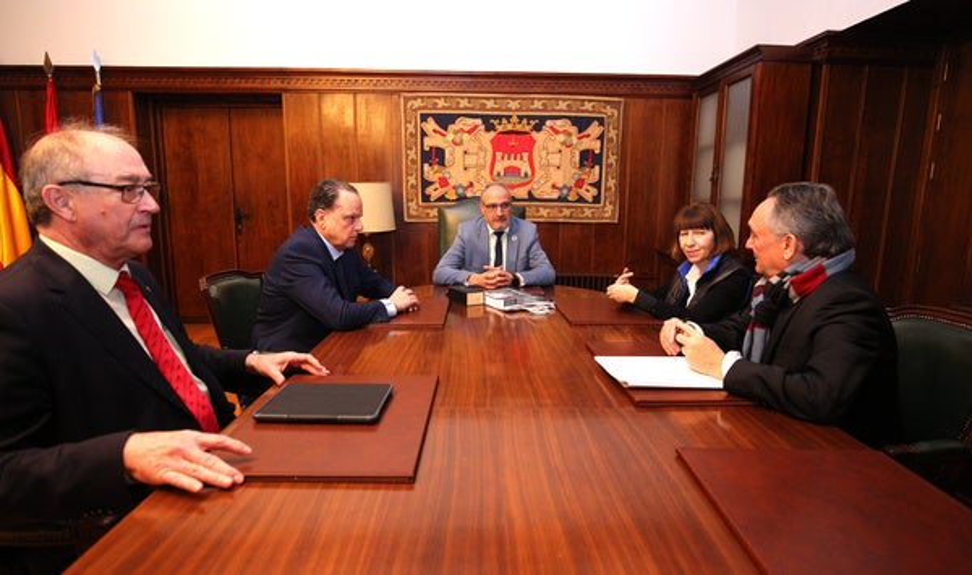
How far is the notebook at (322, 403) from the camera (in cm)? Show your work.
Edges: (264, 402), (388, 403)
Real span: about 26.6 cm
Apparent span = sqrt((388 - 264)^2 + (403 - 402)^2) = 124 px
Focal length: about 570 px
Distance = focal length * real span / apparent span = 570 * 26.6 / 124 = 122.3 cm
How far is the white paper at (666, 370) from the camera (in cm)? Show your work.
Edges: (594, 357), (722, 387)
Real span: about 34.5 cm
Apparent span = sqrt((722 - 594)^2 + (387 - 357)^2) = 131 px
Distance = focal length * real span / apparent span = 570 * 34.5 / 131 = 150.1 cm
